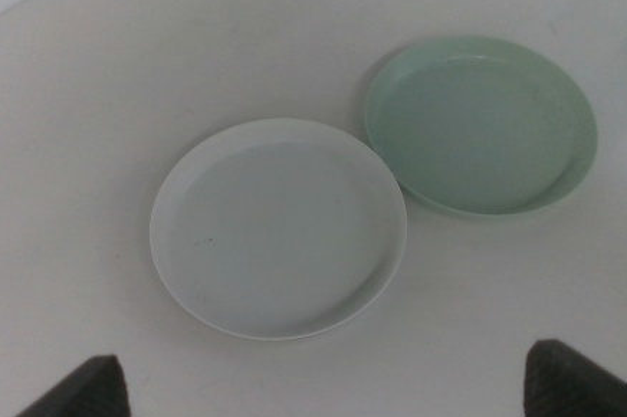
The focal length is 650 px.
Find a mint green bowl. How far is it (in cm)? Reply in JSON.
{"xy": [479, 115], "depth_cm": 56.9}
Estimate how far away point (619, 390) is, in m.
0.095
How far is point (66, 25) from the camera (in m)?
0.626
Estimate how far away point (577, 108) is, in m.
0.568
